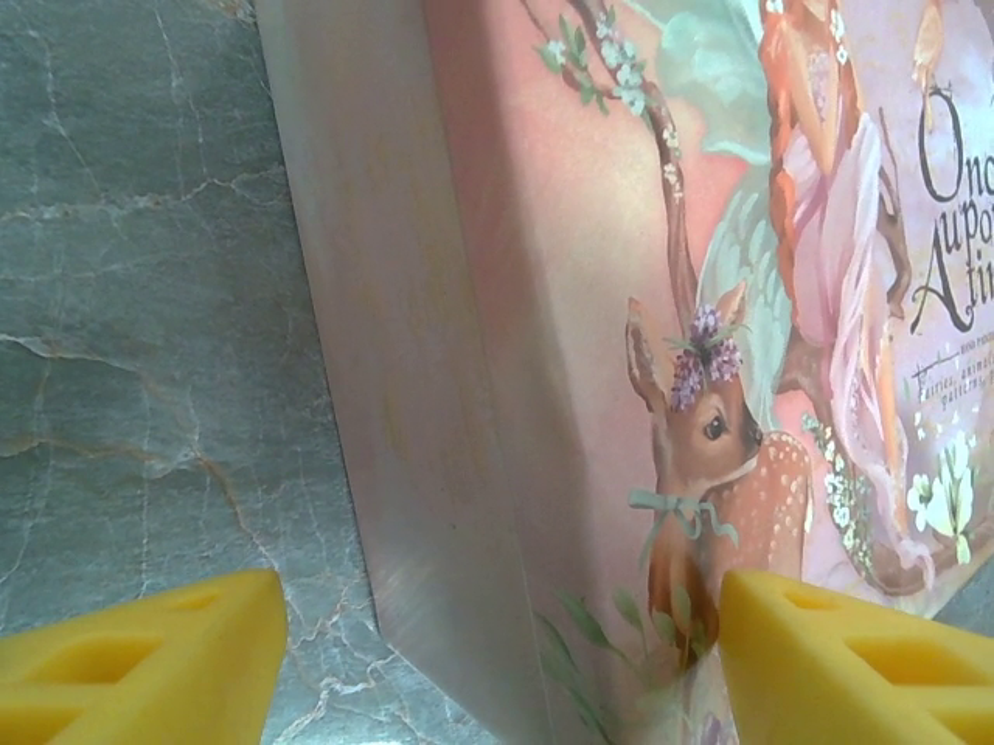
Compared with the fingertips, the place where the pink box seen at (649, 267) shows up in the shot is higher.
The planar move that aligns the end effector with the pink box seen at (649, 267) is 0.8 inches to the right and 1.9 inches up.
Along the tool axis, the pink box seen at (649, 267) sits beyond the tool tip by 0.5 inches.
